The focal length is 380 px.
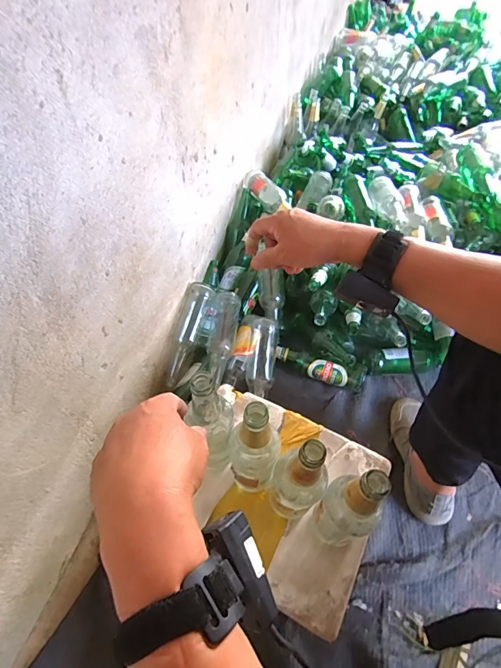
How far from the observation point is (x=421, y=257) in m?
0.41

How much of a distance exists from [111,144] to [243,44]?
552mm

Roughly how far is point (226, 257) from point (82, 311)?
0.58 metres

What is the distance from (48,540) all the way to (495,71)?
228.1 cm

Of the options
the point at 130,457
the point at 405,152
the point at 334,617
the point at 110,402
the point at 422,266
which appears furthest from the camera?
the point at 405,152

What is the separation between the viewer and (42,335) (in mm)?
525

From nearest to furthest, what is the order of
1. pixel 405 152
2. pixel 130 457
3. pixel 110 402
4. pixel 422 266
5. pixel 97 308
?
1. pixel 130 457
2. pixel 422 266
3. pixel 97 308
4. pixel 110 402
5. pixel 405 152

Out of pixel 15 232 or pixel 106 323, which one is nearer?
pixel 15 232

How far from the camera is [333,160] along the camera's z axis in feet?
3.85

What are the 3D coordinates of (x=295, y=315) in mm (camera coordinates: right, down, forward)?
(123, -49, 1036)

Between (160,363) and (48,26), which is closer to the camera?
(48,26)

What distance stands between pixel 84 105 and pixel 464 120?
5.007 ft

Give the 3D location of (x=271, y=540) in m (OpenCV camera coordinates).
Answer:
(0.032, 0.314, 0.579)

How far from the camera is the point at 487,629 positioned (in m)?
0.33

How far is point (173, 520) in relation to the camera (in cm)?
22.7

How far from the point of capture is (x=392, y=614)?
69.6 cm

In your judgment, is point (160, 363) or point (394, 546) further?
point (160, 363)

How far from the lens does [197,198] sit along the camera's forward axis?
869 millimetres

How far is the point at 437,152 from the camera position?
4.277ft

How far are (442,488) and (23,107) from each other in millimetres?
855

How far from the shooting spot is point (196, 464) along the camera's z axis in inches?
10.86

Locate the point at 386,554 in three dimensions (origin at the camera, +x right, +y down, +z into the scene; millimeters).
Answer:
(268, 435, 750)

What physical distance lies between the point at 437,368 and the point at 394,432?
0.21 m
